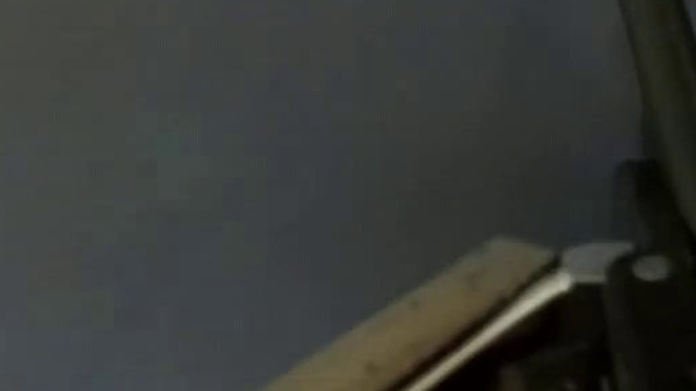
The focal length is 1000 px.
The z-distance from the camera to point x=333, y=213 is 209 mm.
The distance from the camera to point x=254, y=144 is 228 mm.
The photo places point x=280, y=7 at a depth of 258 mm.
